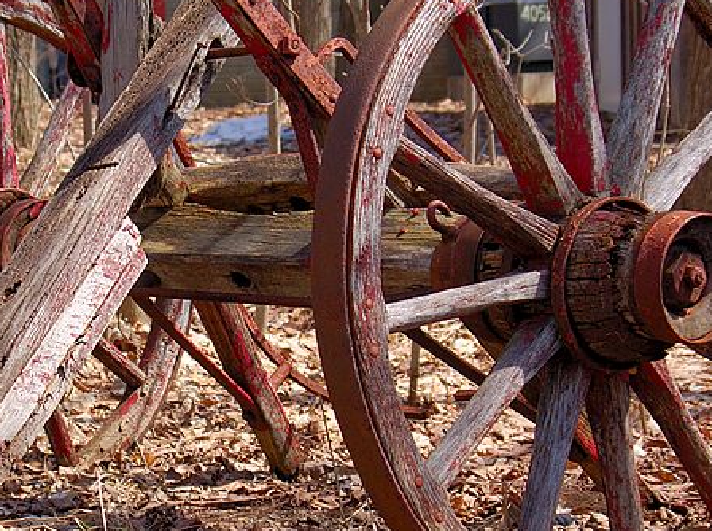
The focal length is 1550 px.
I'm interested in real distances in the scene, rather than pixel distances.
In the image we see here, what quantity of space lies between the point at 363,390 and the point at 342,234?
0.33 meters

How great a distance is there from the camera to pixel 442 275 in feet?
13.0

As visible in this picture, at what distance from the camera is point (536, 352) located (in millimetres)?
3772

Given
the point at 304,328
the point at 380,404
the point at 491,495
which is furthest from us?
the point at 304,328

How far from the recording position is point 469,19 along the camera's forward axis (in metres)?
3.76

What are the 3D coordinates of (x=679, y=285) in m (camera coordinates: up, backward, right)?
(-0.05, -3.77, 0.77)

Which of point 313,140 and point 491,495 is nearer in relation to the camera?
point 313,140

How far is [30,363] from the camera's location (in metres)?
3.45

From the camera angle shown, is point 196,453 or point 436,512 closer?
point 436,512

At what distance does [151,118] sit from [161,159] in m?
0.11

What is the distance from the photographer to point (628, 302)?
3732 mm

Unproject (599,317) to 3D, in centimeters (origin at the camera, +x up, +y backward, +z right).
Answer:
(-13, -378, 59)

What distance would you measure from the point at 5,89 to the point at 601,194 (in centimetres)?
219

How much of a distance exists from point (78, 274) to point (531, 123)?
1180 millimetres

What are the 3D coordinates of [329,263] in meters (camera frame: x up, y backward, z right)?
(0.00, -3.25, -0.06)

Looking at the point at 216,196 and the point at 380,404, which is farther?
the point at 216,196

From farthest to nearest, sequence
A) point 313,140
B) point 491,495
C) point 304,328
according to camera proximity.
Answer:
point 304,328 → point 491,495 → point 313,140

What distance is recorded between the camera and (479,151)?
1268 cm

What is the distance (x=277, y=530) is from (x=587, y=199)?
1367mm

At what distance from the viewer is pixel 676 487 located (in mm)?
4919

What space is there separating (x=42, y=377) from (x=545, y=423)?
1.25 metres

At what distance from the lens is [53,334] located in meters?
3.52

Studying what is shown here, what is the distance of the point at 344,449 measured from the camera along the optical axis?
5588 millimetres
